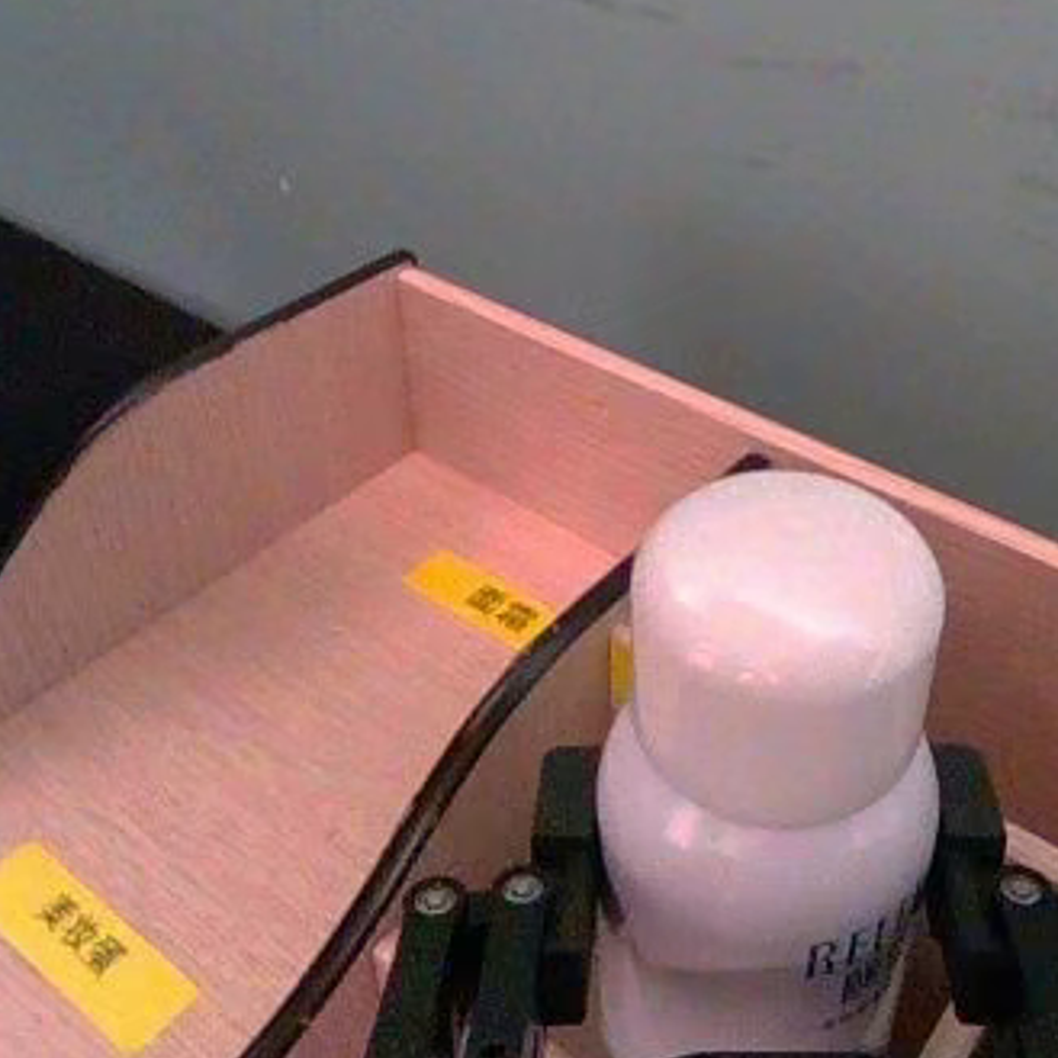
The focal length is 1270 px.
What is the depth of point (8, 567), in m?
0.244
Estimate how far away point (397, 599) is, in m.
0.288
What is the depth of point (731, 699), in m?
0.130
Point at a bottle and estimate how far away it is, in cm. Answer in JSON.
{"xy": [763, 779], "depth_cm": 13.4}
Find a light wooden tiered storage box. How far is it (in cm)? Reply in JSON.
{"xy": [200, 693], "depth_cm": 26.4}
